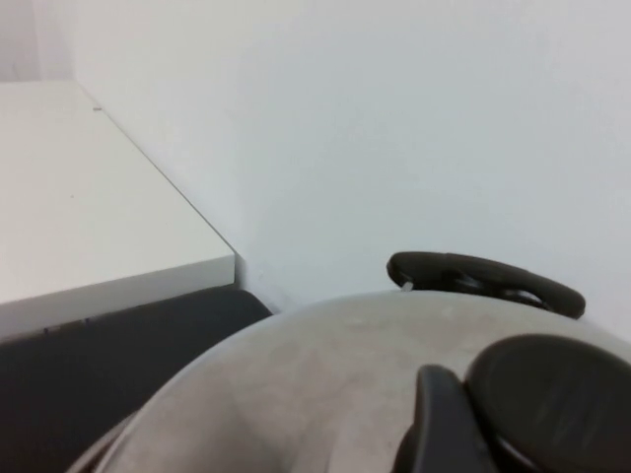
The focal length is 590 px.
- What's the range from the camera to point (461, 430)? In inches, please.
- around 3.5 inches
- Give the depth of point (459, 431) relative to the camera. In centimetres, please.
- around 8.9 centimetres
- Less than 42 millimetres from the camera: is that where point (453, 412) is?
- no
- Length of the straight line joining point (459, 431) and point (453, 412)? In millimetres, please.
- around 6 millimetres
